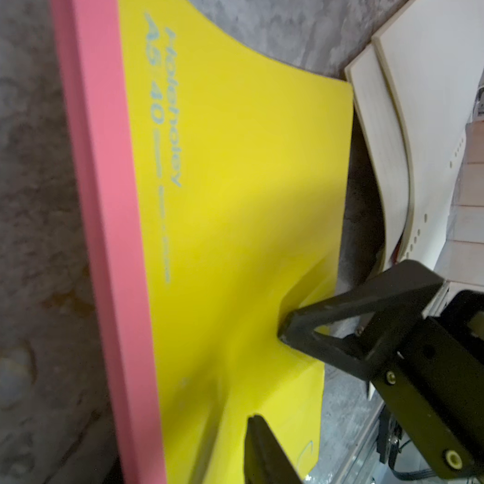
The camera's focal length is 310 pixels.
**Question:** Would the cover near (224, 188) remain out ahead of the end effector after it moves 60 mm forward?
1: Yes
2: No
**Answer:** 2

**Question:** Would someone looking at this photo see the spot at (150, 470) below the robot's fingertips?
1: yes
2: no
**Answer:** 1

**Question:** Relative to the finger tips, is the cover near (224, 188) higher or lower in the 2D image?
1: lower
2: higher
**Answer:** 2

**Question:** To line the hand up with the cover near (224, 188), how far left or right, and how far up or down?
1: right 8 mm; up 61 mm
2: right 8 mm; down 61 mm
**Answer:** 1

